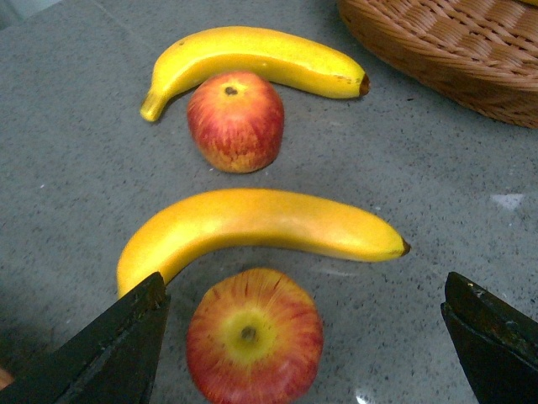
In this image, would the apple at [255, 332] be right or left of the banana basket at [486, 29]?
Left
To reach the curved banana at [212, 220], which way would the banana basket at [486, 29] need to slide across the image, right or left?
Left
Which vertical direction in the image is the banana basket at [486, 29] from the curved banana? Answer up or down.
Up
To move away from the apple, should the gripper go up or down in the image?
Up
